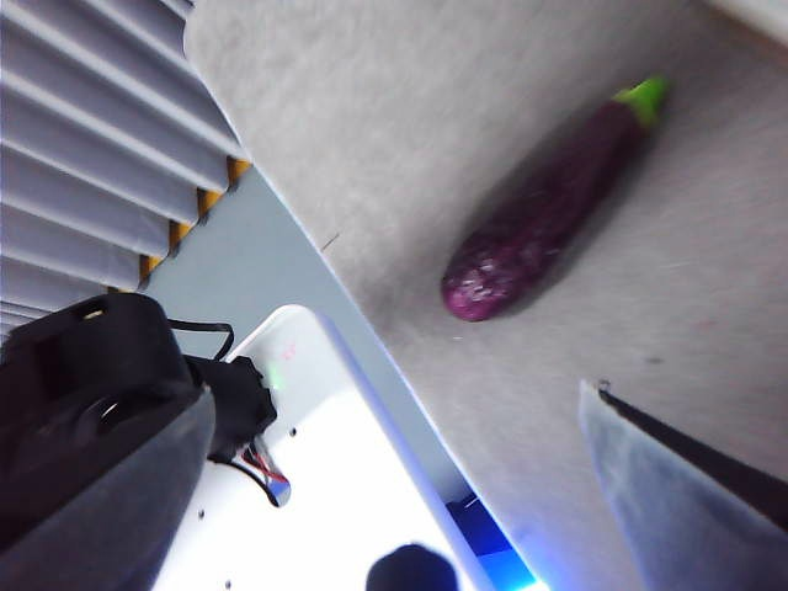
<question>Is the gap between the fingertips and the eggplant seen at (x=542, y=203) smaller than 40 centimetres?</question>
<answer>Yes.</answer>
